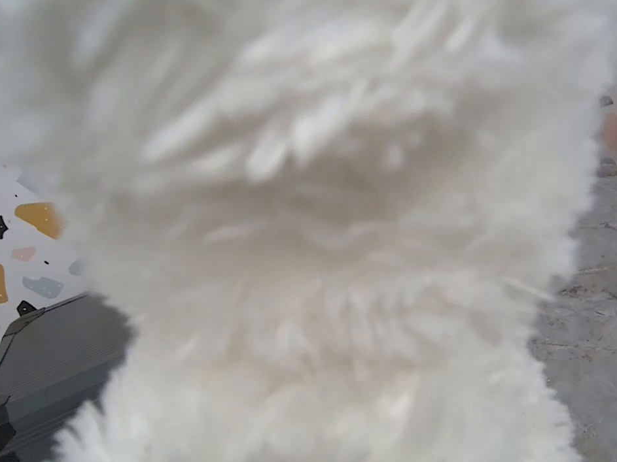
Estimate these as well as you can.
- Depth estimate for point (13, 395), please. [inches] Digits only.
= 15.8
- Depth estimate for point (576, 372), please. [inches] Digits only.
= 14.1
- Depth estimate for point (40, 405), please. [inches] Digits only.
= 15.4
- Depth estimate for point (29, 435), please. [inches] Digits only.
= 15.4
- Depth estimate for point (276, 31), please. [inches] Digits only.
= 1.9
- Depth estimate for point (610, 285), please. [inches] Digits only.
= 17.5
